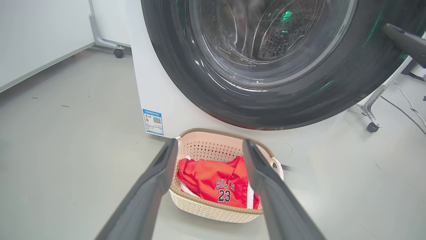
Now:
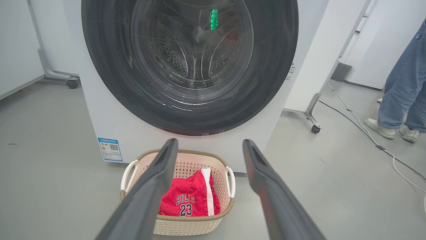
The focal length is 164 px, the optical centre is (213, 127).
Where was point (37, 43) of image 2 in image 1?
[88, 10]
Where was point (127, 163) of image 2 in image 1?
[167, 138]
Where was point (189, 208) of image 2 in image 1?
[227, 194]
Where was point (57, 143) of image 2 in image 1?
[105, 110]
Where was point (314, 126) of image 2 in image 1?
[371, 123]
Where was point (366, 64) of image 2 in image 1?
out of view
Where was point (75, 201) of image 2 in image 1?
[120, 168]
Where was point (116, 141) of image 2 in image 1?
[160, 114]
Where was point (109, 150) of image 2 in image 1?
[152, 122]
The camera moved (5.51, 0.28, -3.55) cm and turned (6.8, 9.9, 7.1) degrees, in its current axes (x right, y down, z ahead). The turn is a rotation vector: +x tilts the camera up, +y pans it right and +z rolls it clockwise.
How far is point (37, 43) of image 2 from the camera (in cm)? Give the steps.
Same point in image 1: (88, 10)
Lens distortion: too large to triangulate
Depth by eye ~ 82.4 cm
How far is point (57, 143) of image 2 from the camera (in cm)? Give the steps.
Same point in image 1: (105, 110)
Lens distortion: too large to triangulate
Depth by eye ~ 54.6 cm
